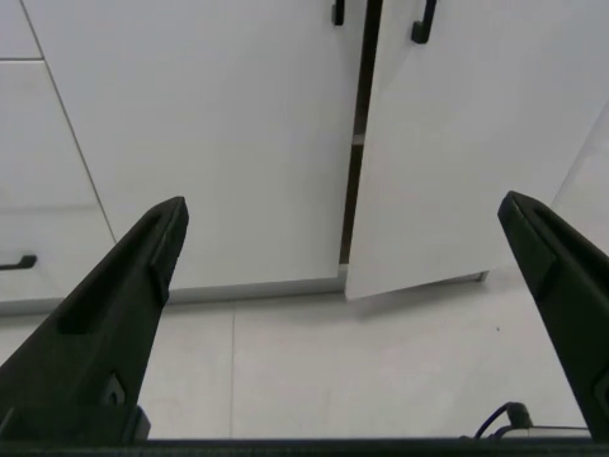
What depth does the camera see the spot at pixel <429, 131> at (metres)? 0.619 metres
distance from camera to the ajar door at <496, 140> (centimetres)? 64.0 centimetres
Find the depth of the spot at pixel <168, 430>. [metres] 0.701 metres
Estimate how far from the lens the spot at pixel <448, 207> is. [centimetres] 72.1 centimetres
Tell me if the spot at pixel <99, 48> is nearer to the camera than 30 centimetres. no
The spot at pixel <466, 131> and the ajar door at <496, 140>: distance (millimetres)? 57 millimetres
